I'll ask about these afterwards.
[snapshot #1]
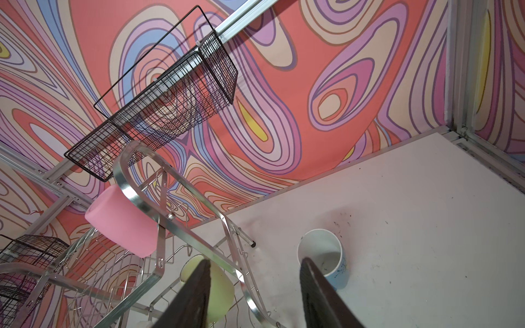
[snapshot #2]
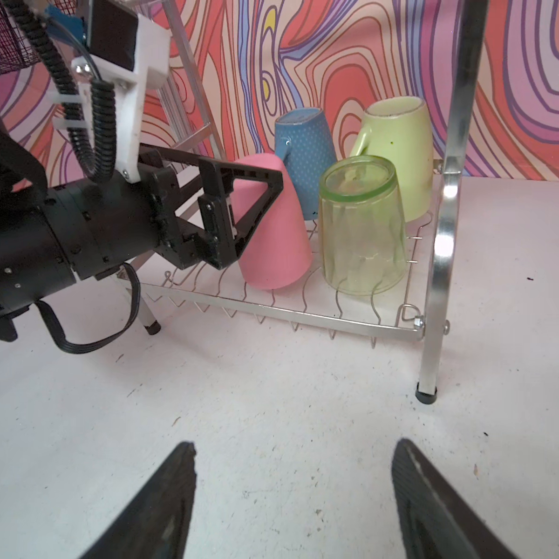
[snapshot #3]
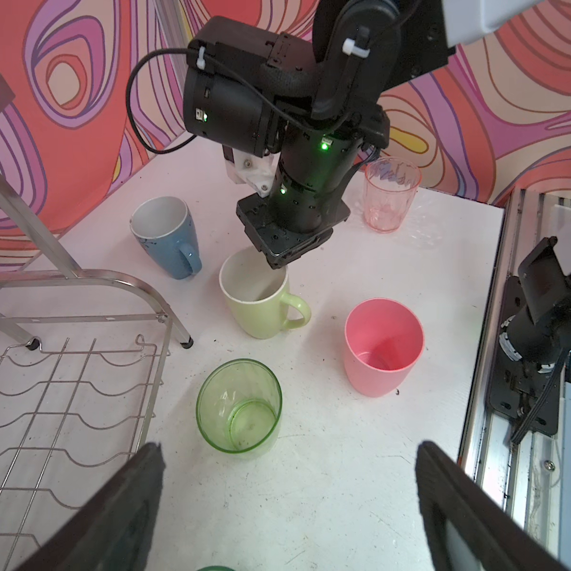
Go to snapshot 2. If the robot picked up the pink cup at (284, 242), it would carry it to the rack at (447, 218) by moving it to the right in the frame.
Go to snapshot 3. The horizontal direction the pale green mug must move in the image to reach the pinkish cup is right.
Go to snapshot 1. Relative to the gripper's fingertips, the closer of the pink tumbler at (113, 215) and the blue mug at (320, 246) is the pink tumbler.
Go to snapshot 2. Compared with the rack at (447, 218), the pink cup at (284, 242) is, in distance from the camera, farther.
